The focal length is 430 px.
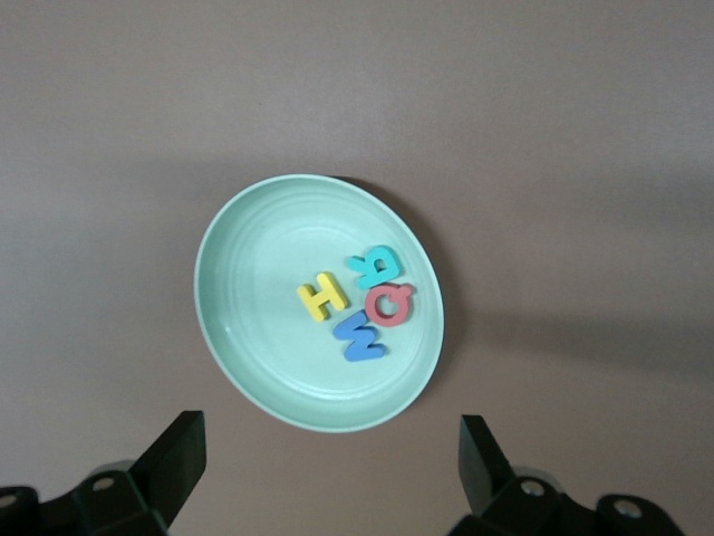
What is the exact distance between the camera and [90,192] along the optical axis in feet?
1.277

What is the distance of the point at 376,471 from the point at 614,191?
0.282 m

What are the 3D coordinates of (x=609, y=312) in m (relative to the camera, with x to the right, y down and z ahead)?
(0.162, 0.026, 0.279)

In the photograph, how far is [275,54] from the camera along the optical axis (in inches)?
12.01

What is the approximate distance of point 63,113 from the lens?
1.236 feet

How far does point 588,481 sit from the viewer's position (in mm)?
312

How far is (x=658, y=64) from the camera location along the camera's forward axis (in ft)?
0.785

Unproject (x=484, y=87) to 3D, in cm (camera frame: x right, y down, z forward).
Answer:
(7.8, -11.6, 26.9)

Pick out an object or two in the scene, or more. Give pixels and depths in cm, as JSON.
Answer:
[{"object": "green plate", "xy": [257, 367], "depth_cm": 36.6}]

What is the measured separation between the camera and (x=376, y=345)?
1.076 feet

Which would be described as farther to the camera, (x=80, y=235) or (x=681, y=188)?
(x=80, y=235)

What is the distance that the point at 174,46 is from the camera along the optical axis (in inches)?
12.90

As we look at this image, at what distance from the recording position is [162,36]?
32.9 cm

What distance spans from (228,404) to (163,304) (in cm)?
11.1

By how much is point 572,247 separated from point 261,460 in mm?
328

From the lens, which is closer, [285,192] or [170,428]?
[170,428]

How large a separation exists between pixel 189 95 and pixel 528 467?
0.386 meters
